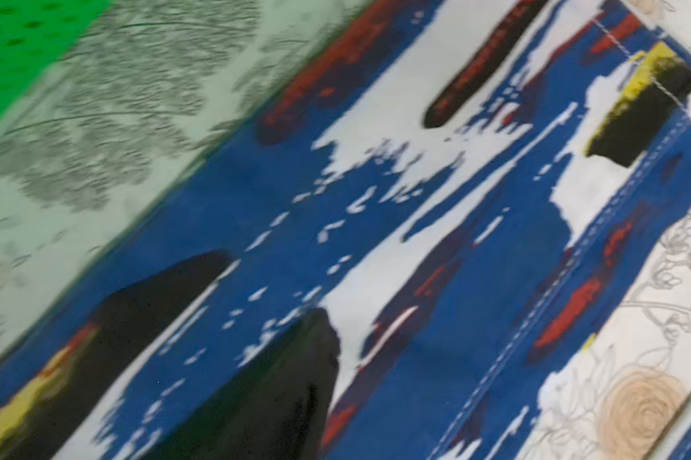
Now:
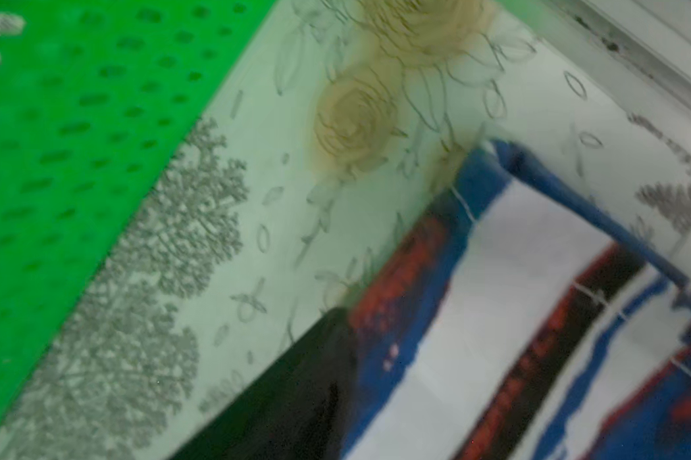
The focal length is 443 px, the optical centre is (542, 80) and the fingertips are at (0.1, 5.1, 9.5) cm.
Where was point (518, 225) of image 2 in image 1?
out of view
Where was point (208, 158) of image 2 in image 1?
out of view
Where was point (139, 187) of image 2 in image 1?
out of view
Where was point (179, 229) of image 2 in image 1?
out of view
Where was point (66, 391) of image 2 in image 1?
[128, 36]
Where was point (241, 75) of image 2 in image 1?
out of view
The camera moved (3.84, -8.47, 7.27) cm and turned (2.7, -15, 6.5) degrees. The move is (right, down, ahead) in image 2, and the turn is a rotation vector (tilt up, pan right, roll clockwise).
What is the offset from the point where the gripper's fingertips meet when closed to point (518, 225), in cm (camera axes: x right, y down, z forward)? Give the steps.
Match in image 1: out of view, so can't triangulate
Depth by eye ~ 11.8 cm
Right of the camera ~ -0.6 cm
Down from the camera ~ 3.6 cm
From the fingertips = (right, down, depth) - fingertips = (-0.6, 3.6, 11.8) - (0.1, 5.1, 9.5) = (-0.7, -1.5, 2.3) cm
Between the fingers? no
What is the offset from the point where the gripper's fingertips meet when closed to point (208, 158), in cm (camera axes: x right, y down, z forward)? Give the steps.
Match in image 1: out of view, so can't triangulate
Depth by eye ~ 14.5 cm
Right of the camera ~ -10.9 cm
Down from the camera ~ 2.4 cm
From the fingertips = (right, down, depth) - fingertips = (-10.9, 2.4, 14.5) - (0.1, 5.1, 9.5) = (-11.0, -2.7, 5.0) cm
Between the fingers? no
